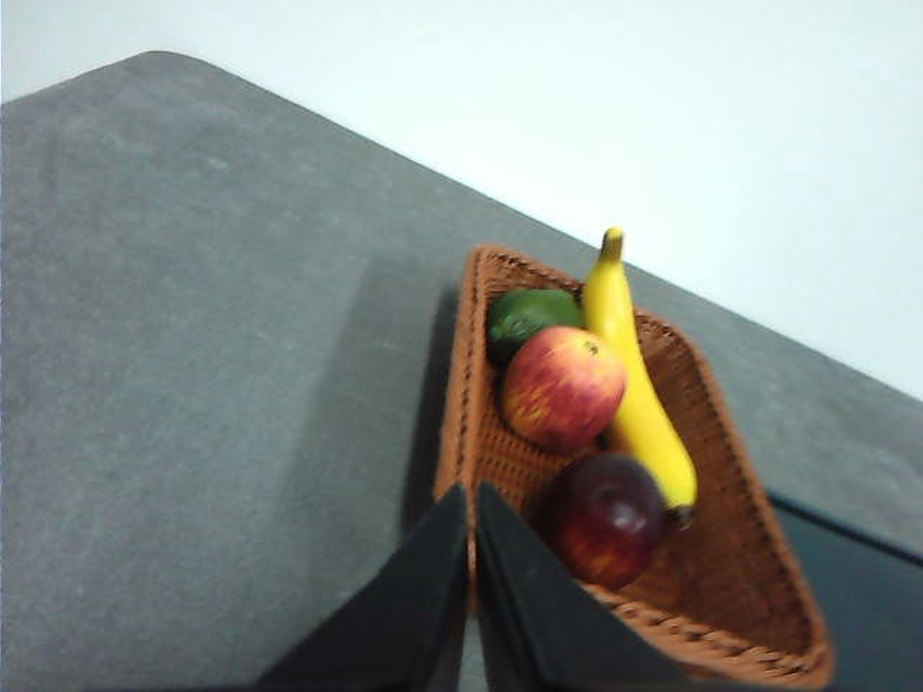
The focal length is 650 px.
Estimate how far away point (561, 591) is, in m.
0.084
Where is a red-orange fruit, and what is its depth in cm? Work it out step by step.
Pixel: (561, 387)
Edges: (525, 439), (599, 341)
Apparent size = √((599 − 525)² + (439 − 341)²) = 123 px
Real size ≈ 7.2 cm
Distance = focal length × real size / apparent size = 650 × 7.2 / 123 = 38.0 cm
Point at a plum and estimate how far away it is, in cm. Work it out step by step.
Pixel: (606, 516)
Edges: (563, 472), (648, 565)
Apparent size = √((648 − 563)² + (565 − 472)²) = 126 px
Real size ≈ 5.7 cm
Distance = focal length × real size / apparent size = 650 × 5.7 / 126 = 29.4 cm
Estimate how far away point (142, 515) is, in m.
0.264
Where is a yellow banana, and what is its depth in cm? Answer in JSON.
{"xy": [635, 391], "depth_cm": 42.0}
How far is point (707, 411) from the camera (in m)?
0.439
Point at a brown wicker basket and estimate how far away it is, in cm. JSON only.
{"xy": [455, 391], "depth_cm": 31.8}
